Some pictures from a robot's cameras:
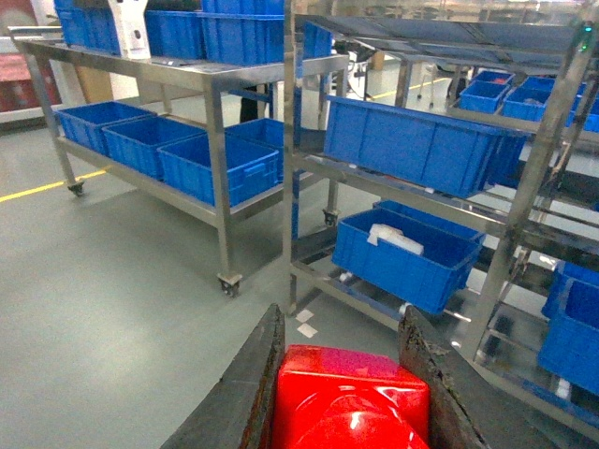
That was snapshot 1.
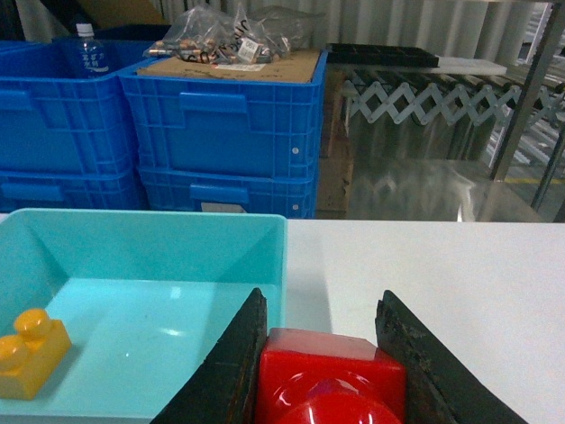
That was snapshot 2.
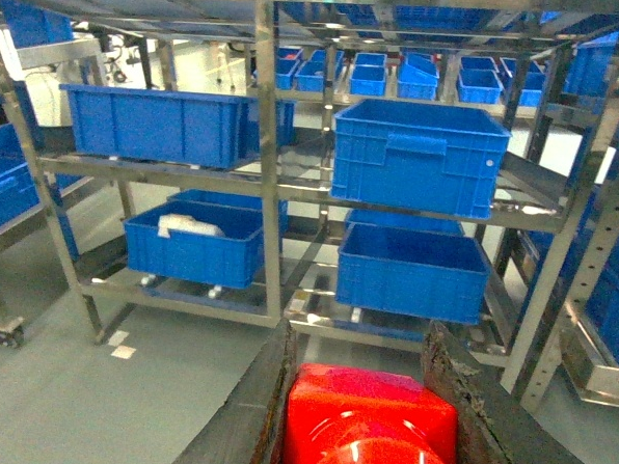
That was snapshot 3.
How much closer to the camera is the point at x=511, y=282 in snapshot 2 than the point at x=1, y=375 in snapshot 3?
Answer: 86 cm.
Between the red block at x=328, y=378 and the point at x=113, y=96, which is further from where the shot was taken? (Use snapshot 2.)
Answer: The point at x=113, y=96.
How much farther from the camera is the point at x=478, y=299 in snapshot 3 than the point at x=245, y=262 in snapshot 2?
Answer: 72 cm.
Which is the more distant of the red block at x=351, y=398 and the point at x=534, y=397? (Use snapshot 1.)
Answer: The point at x=534, y=397.
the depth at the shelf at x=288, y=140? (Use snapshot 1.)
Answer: ~115 cm.
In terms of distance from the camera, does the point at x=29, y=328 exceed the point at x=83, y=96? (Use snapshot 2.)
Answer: No.
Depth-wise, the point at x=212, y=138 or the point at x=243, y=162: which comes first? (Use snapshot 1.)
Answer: The point at x=212, y=138.
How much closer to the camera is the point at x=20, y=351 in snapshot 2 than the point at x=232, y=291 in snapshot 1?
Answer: 129 cm.
